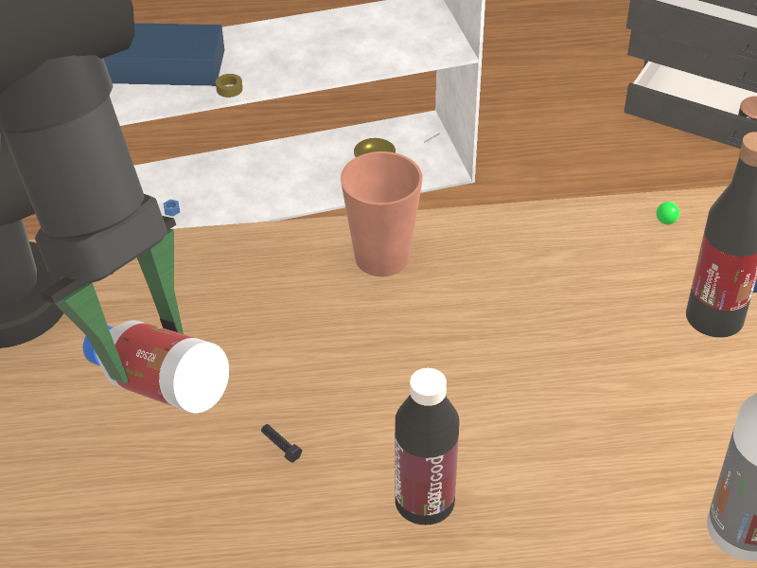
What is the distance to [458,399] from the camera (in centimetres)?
126.0

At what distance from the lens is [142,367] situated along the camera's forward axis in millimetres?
872

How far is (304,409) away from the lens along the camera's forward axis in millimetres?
1254

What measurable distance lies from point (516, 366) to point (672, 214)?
0.277 m

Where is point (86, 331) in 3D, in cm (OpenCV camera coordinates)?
(-19.6, 3.2, 86.4)

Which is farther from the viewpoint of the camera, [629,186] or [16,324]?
[629,186]

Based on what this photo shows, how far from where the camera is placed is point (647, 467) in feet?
3.939

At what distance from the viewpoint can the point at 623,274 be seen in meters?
1.382

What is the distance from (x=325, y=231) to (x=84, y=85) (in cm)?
66.7

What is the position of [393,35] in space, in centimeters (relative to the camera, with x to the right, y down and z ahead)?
(3.0, -50.9, 263.0)

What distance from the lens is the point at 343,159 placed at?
2.846 meters

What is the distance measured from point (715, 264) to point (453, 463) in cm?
34.6

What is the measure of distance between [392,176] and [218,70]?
124.4 centimetres

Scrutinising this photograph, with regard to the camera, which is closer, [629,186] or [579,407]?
[579,407]

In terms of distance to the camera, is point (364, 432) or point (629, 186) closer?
point (364, 432)

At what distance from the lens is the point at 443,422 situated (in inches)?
42.21

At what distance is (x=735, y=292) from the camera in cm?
126.9

